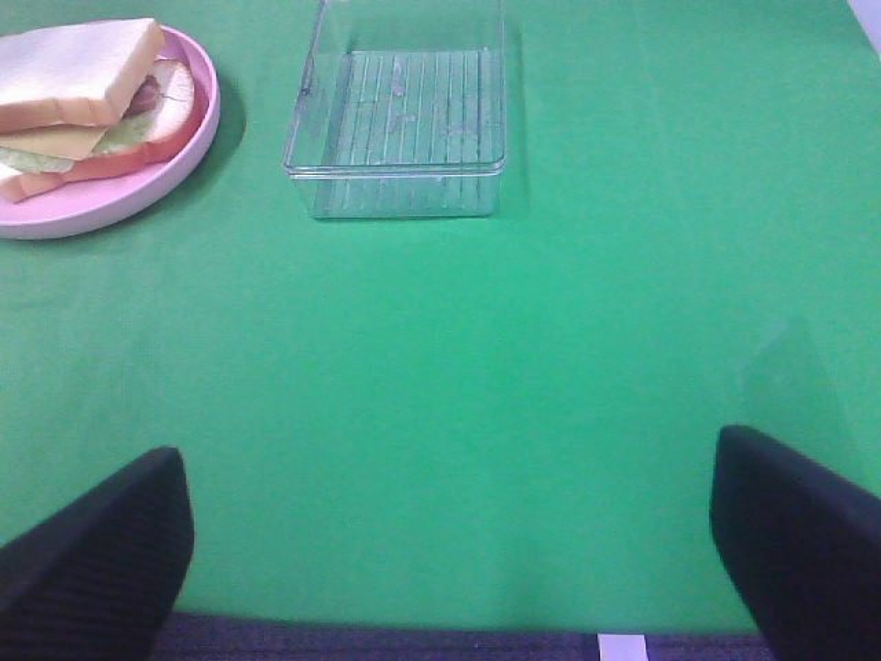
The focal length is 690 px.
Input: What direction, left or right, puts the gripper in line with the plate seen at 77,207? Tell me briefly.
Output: Left for the plate.
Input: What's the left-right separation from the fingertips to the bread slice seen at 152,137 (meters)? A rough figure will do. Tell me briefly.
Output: 0.18 meters to the left.
